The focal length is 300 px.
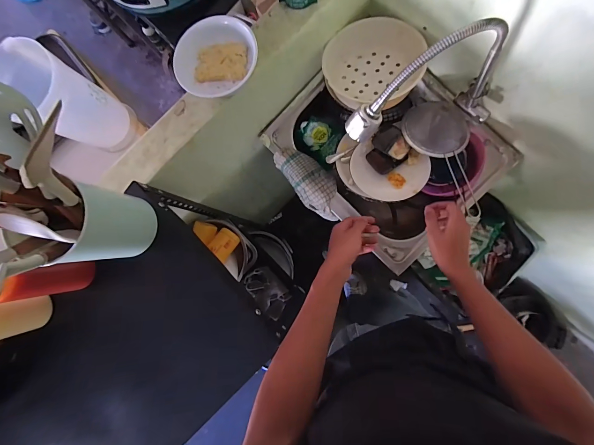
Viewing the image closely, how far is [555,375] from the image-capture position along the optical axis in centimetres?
38.2

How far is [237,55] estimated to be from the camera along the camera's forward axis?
539 mm

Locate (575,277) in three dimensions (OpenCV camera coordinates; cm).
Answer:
(89.4, 17.6, 94.3)

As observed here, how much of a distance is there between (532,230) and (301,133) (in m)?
0.772

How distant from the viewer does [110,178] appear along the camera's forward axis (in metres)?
0.589

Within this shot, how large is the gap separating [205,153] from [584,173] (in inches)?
32.10

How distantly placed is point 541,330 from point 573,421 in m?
1.067

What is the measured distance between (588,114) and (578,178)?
8.26 inches

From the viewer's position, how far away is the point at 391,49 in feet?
2.262

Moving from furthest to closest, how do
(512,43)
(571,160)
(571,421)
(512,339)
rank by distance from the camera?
(571,160), (512,43), (512,339), (571,421)

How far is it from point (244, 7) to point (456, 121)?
3.144 ft

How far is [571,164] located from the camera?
616mm

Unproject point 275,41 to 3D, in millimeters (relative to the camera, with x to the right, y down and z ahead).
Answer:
(-42, -353, 573)

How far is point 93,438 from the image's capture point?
531 millimetres

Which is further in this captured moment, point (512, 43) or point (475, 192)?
point (475, 192)

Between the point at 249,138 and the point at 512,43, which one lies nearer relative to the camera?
the point at 512,43

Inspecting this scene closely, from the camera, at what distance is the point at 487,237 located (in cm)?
94.8

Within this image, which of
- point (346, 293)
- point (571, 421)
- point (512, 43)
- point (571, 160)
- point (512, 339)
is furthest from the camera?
point (346, 293)

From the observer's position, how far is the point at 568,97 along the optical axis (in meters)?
0.488

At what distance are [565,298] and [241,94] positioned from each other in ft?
4.459

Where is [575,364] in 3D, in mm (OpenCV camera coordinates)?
(1256, 640, 1329)

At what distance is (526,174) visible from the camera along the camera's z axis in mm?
732

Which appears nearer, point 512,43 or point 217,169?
point 512,43
